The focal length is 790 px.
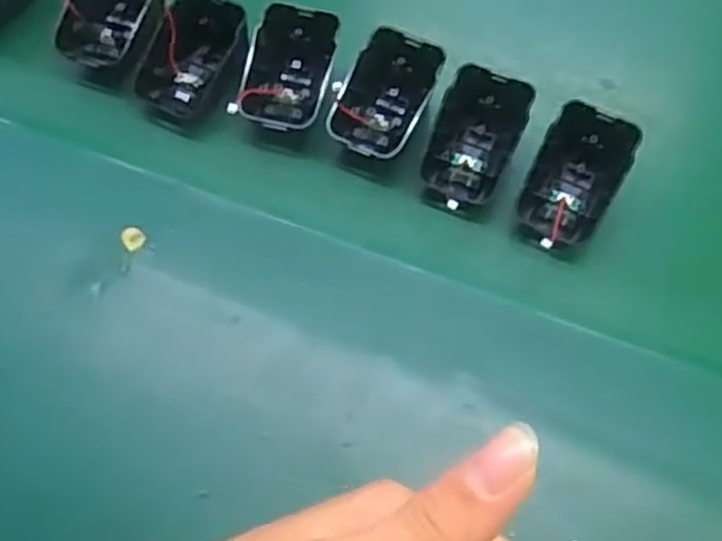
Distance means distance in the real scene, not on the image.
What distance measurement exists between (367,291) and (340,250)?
0.095 feet

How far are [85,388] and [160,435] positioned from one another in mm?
43

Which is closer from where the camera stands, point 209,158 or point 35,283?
point 35,283

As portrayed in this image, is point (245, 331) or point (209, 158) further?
point (209, 158)

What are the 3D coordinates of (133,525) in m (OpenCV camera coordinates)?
(-0.096, 0.109, 0.340)

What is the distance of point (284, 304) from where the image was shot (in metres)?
0.39

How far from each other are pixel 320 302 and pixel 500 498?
0.689ft

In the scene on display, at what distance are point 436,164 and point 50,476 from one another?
23.8 cm

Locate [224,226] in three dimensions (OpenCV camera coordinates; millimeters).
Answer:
(-70, -22, 409)

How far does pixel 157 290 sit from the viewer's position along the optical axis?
1.275 feet

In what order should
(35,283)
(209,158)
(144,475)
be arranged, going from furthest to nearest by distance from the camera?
(209,158) > (35,283) > (144,475)

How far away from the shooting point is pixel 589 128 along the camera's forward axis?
0.40 meters

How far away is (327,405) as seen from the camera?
14.16 inches

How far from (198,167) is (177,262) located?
6.1 cm

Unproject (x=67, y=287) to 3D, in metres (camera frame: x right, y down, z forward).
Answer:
(-0.141, 0.008, 0.388)

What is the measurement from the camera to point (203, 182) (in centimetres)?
42.3

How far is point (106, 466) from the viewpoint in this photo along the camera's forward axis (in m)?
0.35

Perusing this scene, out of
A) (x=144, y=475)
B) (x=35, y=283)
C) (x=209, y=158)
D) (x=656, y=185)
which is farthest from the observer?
(x=656, y=185)

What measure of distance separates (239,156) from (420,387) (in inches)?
6.49

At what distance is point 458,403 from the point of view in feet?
1.17

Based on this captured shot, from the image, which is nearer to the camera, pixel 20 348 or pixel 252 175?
pixel 20 348

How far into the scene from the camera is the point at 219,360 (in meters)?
0.37

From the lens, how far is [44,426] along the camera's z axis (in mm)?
364
